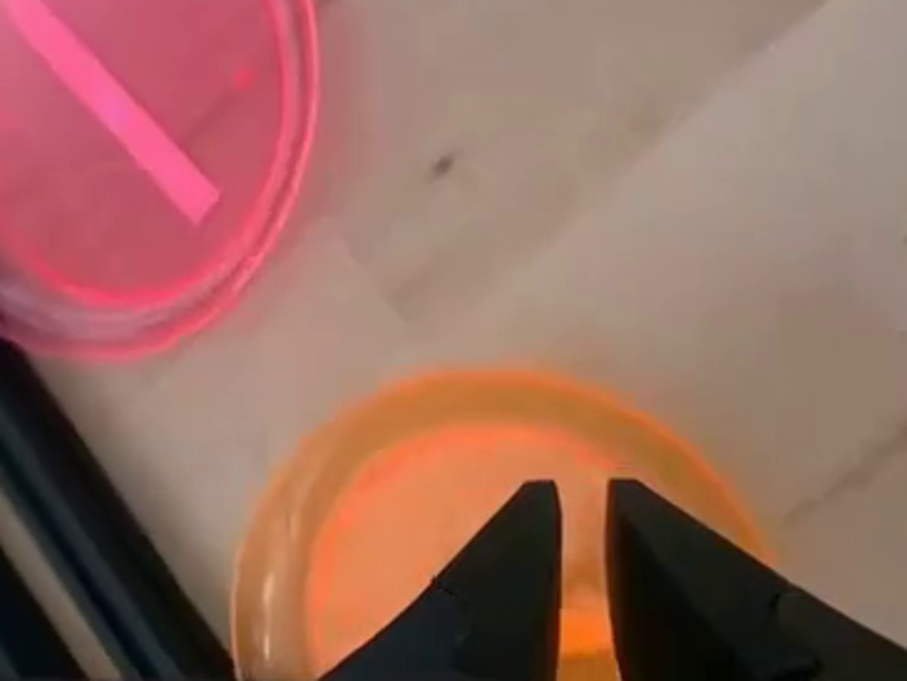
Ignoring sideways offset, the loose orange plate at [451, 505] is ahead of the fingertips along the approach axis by 0.10 m.
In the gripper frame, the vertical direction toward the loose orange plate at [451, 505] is down.
